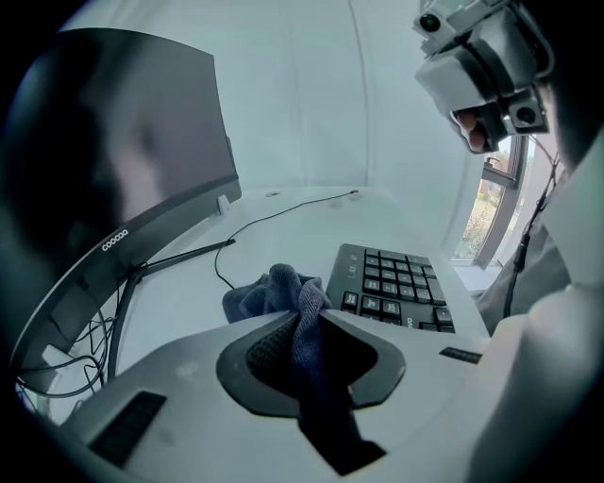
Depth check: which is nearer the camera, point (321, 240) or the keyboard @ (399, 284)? the keyboard @ (399, 284)
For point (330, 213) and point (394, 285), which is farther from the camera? point (330, 213)
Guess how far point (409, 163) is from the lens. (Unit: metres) 0.484 metres
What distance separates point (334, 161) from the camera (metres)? 0.568 metres
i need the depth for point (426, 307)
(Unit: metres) 0.112 metres
